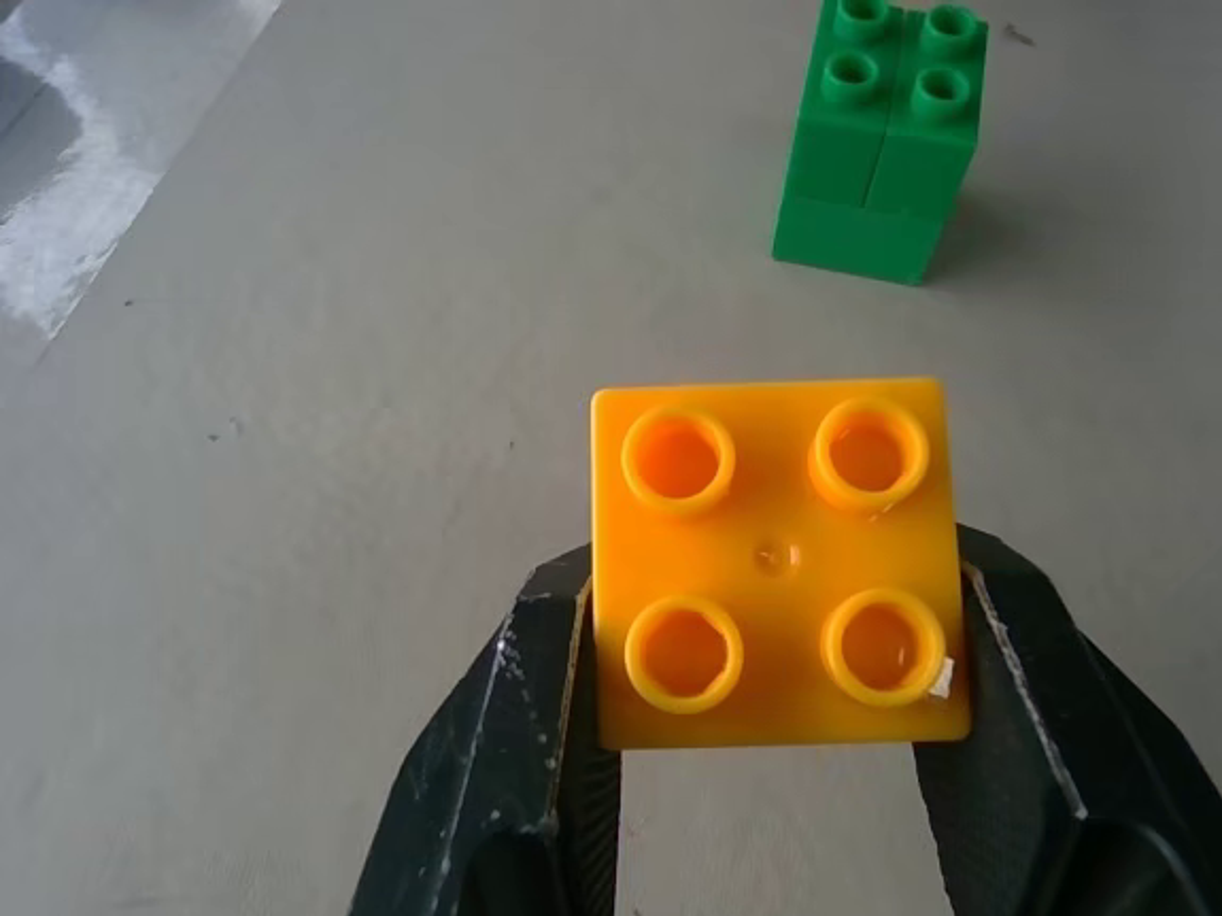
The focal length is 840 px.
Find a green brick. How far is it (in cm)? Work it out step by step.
Position in the image: (857, 47)
Edges: (803, 90), (888, 108)
Size in the image = sqrt((888 - 803)^2 + (108 - 90)^2) = 87 px
True size ≈ 1.5 cm
Depth = focal length * true size / size in the image = 840 * 1.5 / 87 = 14.5 cm
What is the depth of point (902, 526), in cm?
7.6
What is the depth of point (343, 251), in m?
0.163
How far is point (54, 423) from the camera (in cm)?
14.7
